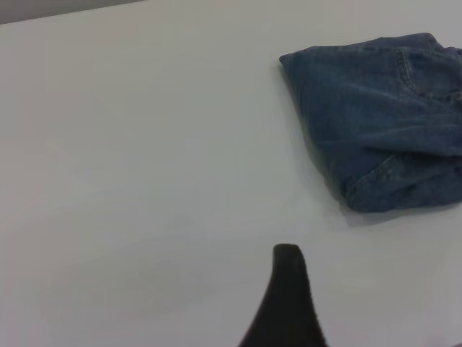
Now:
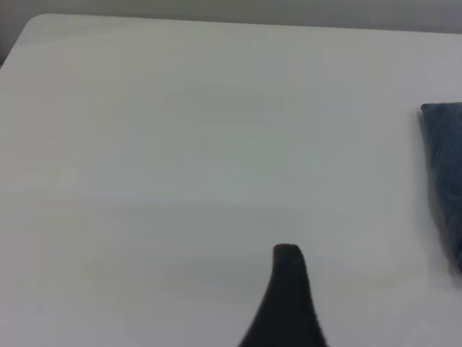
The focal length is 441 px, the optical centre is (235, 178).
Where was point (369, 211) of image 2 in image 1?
[256, 176]
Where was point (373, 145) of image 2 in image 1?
[244, 109]
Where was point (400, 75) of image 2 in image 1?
[252, 31]
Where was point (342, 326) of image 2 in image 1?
[259, 297]
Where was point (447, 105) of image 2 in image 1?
[301, 52]
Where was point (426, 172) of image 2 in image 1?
[299, 122]
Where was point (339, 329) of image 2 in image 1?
[257, 301]
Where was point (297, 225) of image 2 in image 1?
[191, 212]
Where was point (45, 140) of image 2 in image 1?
out of view
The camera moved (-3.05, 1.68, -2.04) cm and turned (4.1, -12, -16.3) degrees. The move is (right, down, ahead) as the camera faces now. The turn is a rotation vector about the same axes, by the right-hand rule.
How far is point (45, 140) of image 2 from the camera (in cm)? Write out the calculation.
In image 1: out of view, so can't triangulate
Depth by eye ≈ 55.7 cm
